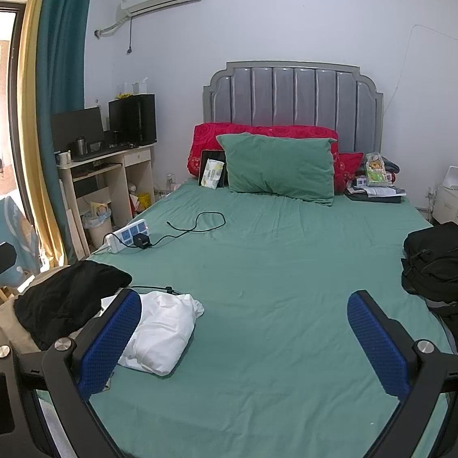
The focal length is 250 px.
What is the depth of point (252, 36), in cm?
161.2
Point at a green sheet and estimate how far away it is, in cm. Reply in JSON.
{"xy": [274, 392], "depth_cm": 38.8}
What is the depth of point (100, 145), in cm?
176.8
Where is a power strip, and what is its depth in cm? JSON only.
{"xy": [123, 237], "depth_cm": 86.3}
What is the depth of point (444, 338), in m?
0.424
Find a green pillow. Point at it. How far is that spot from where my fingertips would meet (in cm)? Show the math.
Where the fingertips would meet: pixel (247, 290), depth ≈ 12.9 cm
Green pillow: pixel (297, 168), depth ≈ 129.8 cm
Forward = object depth - fingertip depth = 129.8 - 12.9 = 116.9 cm
Right of the fingertips ≈ 27.9 cm
Down from the fingertips ≈ -32.4 cm
Distance = sqrt(forward^2 + right^2 + down^2) = sqrt(116.9^2 + 27.9^2 + (-32.4)^2) = 124.5 cm
